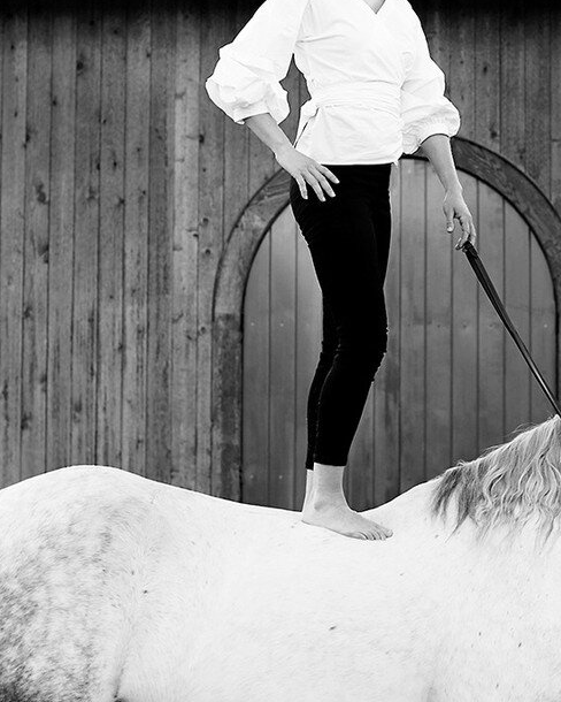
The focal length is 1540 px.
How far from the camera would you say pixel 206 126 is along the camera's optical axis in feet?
26.3

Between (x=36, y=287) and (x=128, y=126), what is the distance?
95 centimetres

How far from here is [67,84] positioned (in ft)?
26.6

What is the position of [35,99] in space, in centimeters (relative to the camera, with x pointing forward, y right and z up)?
(812, -125, 129)

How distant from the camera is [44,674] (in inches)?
155

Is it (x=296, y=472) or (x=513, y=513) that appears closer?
(x=513, y=513)

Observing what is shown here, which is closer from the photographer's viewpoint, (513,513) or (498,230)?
(513,513)

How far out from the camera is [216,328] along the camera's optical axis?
785 cm

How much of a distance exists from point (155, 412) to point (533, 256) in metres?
2.08

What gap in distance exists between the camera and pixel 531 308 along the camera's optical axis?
778 cm

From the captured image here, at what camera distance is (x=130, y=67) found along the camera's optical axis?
8077mm

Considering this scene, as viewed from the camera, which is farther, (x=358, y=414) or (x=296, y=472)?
(x=296, y=472)

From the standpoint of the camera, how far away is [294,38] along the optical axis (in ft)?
13.6

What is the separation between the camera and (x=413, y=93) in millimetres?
4391

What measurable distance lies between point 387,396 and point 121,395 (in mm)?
1351

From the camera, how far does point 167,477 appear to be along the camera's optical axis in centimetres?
781

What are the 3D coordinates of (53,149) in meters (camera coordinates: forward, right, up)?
(8.08, -1.16, 1.03)

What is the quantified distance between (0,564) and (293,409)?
3.90 m

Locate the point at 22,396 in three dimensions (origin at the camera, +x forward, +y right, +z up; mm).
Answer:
(7975, -1305, -234)

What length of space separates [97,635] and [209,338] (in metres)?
4.03

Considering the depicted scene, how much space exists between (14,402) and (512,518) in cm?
447
